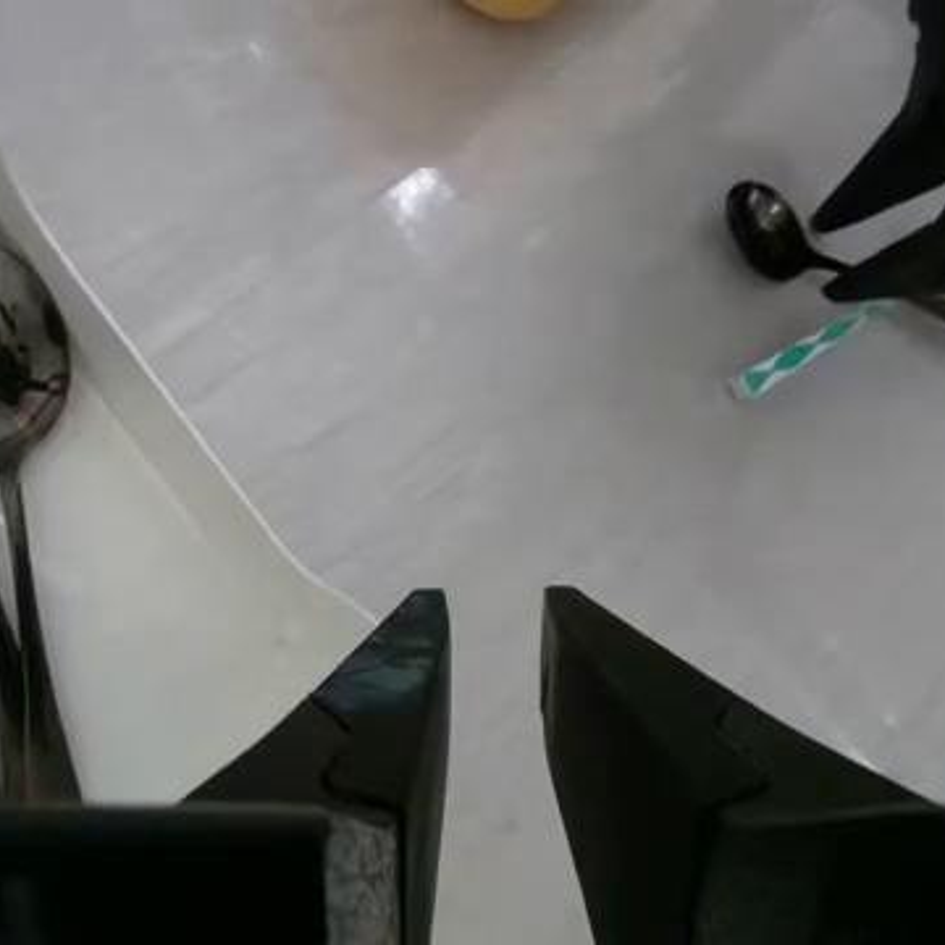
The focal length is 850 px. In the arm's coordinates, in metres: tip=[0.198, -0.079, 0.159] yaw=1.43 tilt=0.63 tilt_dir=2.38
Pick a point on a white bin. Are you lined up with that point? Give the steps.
White bin: at (213, 568)
Going straight down, the gripper lands at: (225, 616)
Offset right in the picture: about -0.004 m
Offset up in the picture: about 0.015 m
Picture right, in the arm's axes = (cos(yaw), sin(yaw)) = (cos(1.43), sin(1.43)) = (0.140, 0.990)
Picture up, in the arm's axes = (-sin(yaw), cos(yaw)) = (-0.990, 0.140)
Move = offset right * picture right + offset up * picture up = -0.004 * (0.140, 0.990) + 0.015 * (-0.990, 0.140) = (-0.015, -0.002) m
New position = tip + move = (0.198, -0.079) + (-0.015, -0.002) = (0.183, -0.081) m
Distance to move = sqrt((-0.015)^2 + (-0.002)^2) = 0.015 m
Lined up (within 0.02 m)? 0.015 < 0.02, so yes
